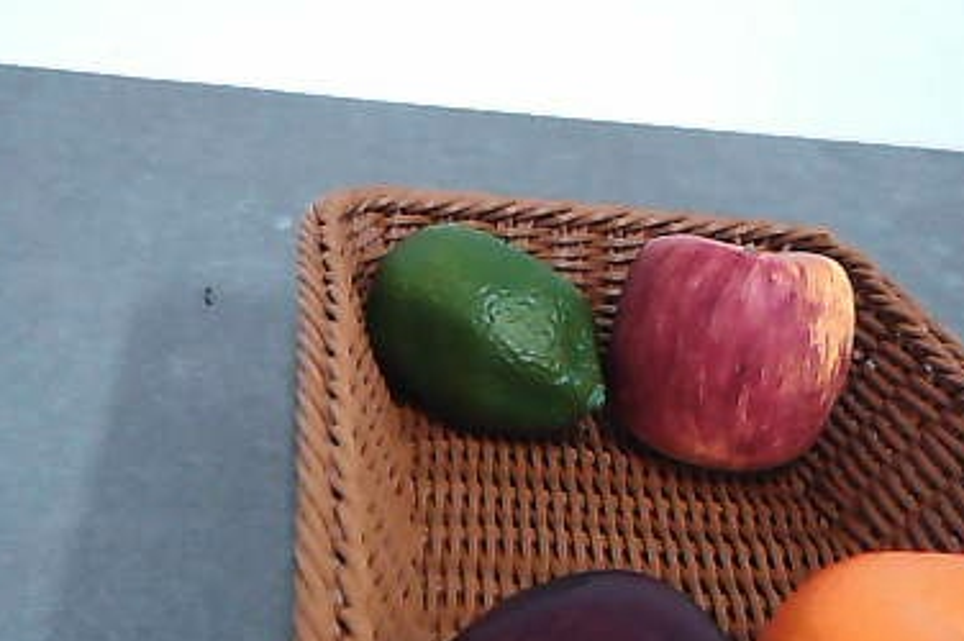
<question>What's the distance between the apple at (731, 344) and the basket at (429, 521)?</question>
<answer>Approximately 10.0 cm</answer>
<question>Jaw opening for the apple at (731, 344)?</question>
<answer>Approximately 6.8 cm</answer>
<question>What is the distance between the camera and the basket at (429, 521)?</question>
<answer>Approximately 33.4 cm</answer>
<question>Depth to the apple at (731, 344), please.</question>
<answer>Approximately 33.2 cm</answer>
